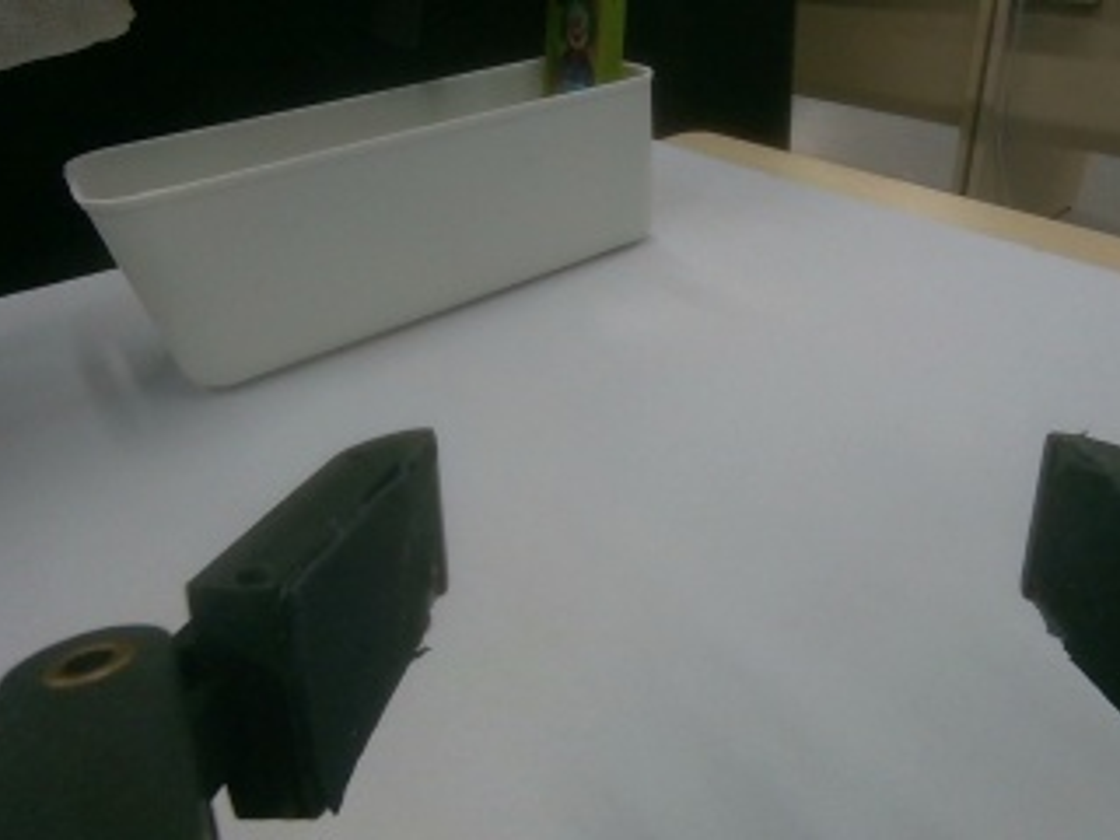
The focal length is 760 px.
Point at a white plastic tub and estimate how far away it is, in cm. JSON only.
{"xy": [302, 225], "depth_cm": 33.5}
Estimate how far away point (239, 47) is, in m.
0.669
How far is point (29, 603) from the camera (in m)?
0.253
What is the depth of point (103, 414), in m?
0.345
